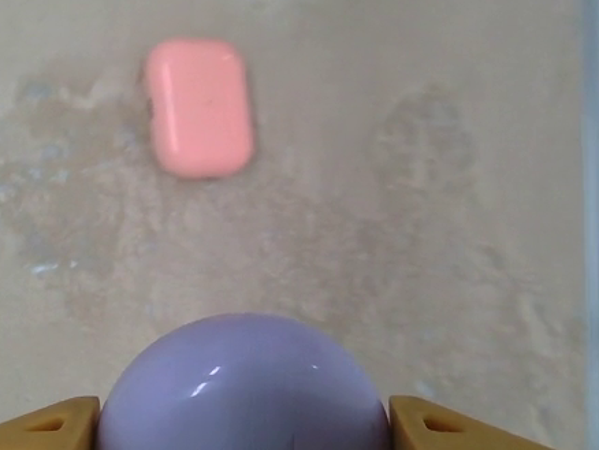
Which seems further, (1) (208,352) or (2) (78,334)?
(2) (78,334)

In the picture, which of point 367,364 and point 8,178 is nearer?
point 8,178

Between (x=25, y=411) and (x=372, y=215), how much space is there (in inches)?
7.62

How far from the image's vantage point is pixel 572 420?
388 mm

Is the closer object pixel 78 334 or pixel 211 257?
pixel 78 334

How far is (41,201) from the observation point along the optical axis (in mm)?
204

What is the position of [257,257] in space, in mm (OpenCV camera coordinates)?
(-20, 16, 258)

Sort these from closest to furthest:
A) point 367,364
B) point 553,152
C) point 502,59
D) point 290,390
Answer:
point 290,390, point 367,364, point 502,59, point 553,152

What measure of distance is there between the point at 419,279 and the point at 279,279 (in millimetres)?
94

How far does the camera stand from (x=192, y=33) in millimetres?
246

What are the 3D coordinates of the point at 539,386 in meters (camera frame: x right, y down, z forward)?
(0.157, 0.107, 0.371)

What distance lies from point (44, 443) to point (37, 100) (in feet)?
0.564

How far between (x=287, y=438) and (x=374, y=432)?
15 millimetres

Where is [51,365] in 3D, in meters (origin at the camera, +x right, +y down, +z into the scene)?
(-0.098, 0.056, 0.203)

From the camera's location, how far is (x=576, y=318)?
0.397 metres

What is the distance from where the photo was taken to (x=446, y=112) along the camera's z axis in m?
0.337

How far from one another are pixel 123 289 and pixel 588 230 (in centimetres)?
34.2

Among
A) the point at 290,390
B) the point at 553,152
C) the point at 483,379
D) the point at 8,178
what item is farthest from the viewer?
the point at 553,152

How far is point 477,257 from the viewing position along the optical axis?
345mm

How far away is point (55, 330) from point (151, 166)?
0.260 ft

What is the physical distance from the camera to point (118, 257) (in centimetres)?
22.0

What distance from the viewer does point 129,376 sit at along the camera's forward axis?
0.082 metres

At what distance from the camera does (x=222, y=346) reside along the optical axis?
0.081 meters
